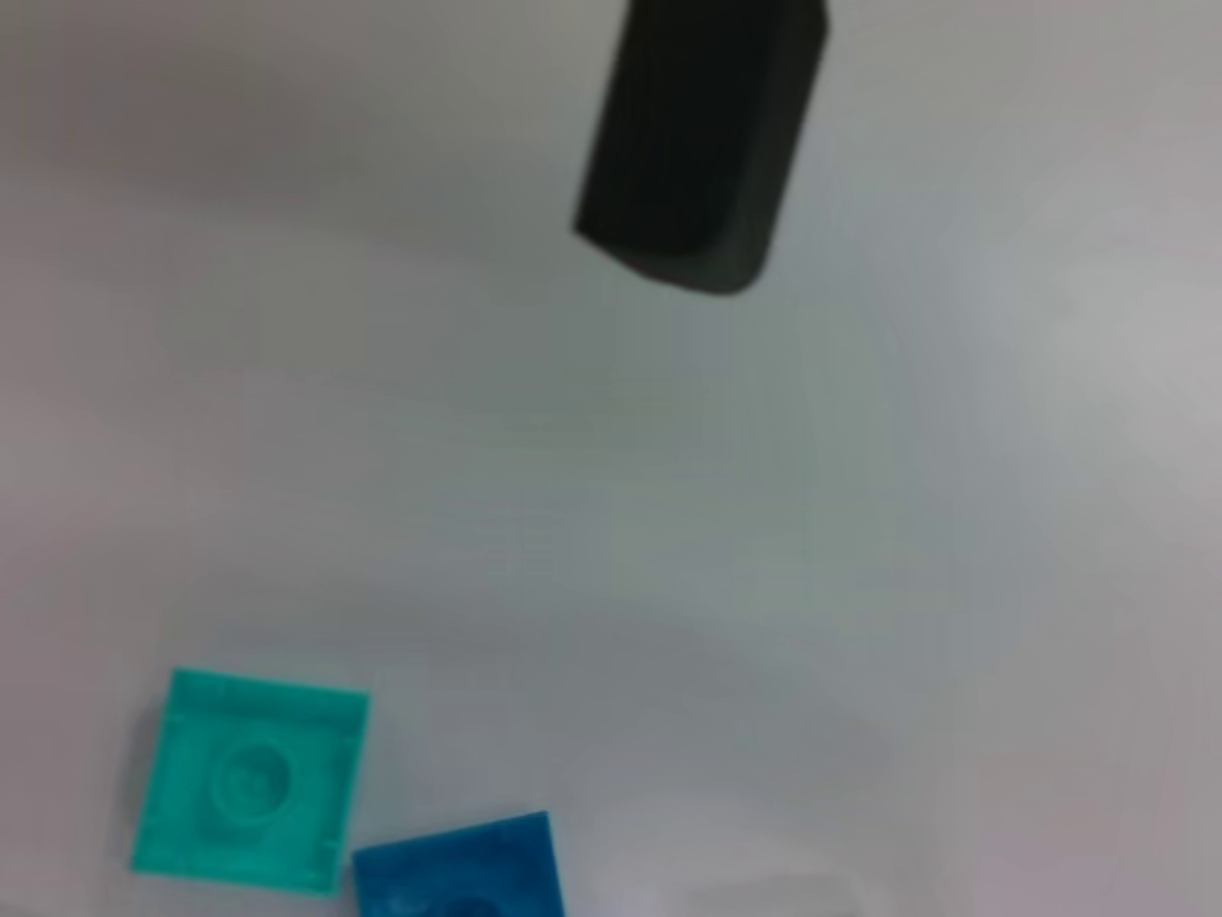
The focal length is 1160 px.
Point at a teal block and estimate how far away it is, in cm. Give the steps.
Location: (249, 801)
Endpoints: (154, 769), (349, 796)
Size in the image = √((349 − 154)² + (796 − 769)²) = 197 px
Actual size ≈ 3.1 cm
Distance from the camera = focal length × actual size / size in the image = 1160 × 3.1 / 197 = 18.3 cm
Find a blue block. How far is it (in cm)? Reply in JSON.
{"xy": [485, 870], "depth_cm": 18.7}
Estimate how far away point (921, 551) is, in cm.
22.2
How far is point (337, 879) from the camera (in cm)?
18.5
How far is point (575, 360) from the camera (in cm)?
22.4
